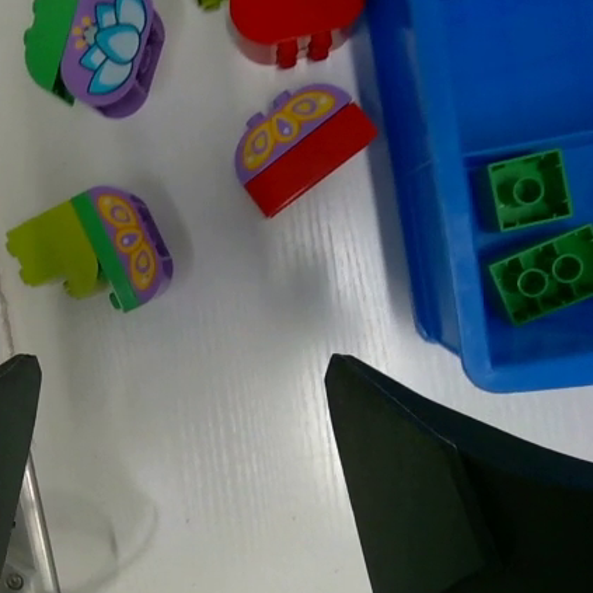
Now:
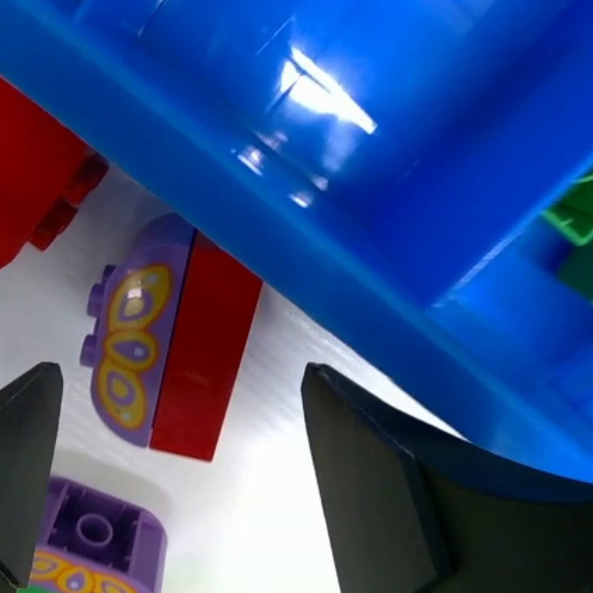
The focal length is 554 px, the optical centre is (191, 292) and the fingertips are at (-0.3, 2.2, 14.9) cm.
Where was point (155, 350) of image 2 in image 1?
[294, 136]
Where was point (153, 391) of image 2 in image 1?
[274, 156]
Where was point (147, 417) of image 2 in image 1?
[259, 168]
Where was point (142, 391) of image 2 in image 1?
[269, 152]
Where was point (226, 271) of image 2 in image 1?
[355, 125]
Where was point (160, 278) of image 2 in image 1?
[327, 103]
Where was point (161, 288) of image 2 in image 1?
[324, 108]
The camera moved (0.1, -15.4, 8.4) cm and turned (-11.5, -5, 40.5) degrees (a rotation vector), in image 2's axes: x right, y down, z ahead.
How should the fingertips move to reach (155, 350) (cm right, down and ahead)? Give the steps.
Same point in image 1: (294, 136)
Lens distortion: small
With the camera's turn undone = (294, 136) rotated by (11.5, 5, -40.5) degrees = (172, -38)
Parallax in y = -38 − 350 = -388 px
Pixels from centre = -38 − 292 = -330 px
Depth = (focal length × move down − pixels from centre × move ahead) / parallax = (554 × (-15.4) − (-330) × 8.4) / (-388) = (-8531.6 − (-2772)) / (-388) = -5759.6 / (-388) = 14.8 cm
Right of the camera = (x − centre x) × depth / focal length = (155 − 191) × 14.8 / 554 = -1.0 cm
Down from the camera = (y − centre y) × depth / focal length = (350 − 292) × 14.8 / 554 = 1.5 cm
From the fingertips = (right, down, depth) − fingertips = (-1.0, 1.5, 14.8) − (-0.3, 2.2, 14.9) = (-0.7, -0.7, -0.1) cm
Between the fingers? yes
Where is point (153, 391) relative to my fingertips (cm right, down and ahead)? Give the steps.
Same point in image 1: (274, 156)
Lens distortion: small
With the camera's turn undone = (274, 156) rotated by (11.5, 5, -40.5) degrees = (170, -4)
Parallax in y = -4 − 391 = -395 px
Pixels from centre = -4 − 292 = -296 px
Depth = (focal length × move down − pixels from centre × move ahead) / parallax = (554 × (-15.4) − (-296) × 8.4) / (-395) = (-8531.6 − (-2486.4)) / (-395) = -6045.2 / (-395) = 15.3 cm
Right of the camera = (x − centre x) × depth / focal length = (153 − 191) × 15.3 / 554 = -1.0 cm
Down from the camera = (y − centre y) × depth / focal length = (391 − 292) × 15.3 / 554 = 2.7 cm
From the fingertips = (right, down, depth) − fingertips = (-1.0, 2.7, 15.3) − (-0.3, 2.2, 14.9) = (-0.7, 0.5, 0.4) cm
Between the fingers? yes
